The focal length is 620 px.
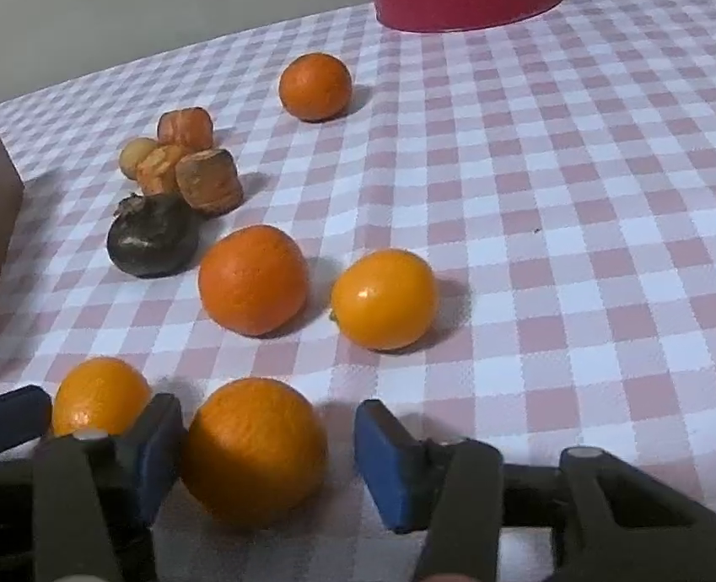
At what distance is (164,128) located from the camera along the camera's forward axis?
33.8 centimetres

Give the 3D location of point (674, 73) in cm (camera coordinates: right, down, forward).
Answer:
(18.0, -11.6, 30.3)

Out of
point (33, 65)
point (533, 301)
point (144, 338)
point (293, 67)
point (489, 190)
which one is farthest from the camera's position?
point (33, 65)

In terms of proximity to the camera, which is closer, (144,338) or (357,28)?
(144,338)

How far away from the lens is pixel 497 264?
0.22 meters

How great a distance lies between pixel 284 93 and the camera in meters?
0.34

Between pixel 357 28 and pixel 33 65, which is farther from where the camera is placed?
pixel 33 65

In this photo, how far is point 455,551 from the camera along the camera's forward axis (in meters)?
0.07

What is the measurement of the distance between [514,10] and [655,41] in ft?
0.35

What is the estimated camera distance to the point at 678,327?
179 millimetres

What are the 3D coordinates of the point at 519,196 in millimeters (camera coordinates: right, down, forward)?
(67, -38, 250)

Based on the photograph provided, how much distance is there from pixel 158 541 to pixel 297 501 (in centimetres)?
5.5

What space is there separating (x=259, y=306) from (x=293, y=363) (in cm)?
2.2

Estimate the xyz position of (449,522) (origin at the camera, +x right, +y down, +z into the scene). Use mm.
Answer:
(12, 29, 75)

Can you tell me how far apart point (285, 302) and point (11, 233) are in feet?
0.73

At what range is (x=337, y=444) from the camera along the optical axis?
178 mm

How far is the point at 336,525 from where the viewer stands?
0.515 feet

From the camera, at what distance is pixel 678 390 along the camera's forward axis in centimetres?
16.2

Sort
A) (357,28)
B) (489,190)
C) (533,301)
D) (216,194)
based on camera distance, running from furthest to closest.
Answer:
(357,28) > (216,194) > (489,190) > (533,301)

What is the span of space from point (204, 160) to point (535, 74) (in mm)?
194

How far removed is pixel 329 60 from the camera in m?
0.33

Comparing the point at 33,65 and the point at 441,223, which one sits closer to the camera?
the point at 441,223

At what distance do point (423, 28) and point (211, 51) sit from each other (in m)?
0.20
